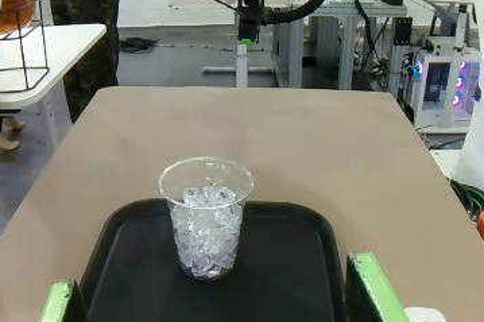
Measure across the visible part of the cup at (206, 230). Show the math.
True size ≈ 12.8 cm
Endpoints: (206, 156), (206, 279)
Size in the image = 279 − 156 = 123 px
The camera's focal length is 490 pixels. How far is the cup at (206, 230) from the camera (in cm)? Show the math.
Depth = focal length × true size / size in the image = 490 × 12.8 / 123 = 51.0 cm
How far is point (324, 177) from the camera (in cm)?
67.8
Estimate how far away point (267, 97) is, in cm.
91.6
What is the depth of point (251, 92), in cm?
94.1
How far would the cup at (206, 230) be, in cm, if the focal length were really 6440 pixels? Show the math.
Depth = focal length × true size / size in the image = 6440 × 12.8 / 123 = 670.2 cm
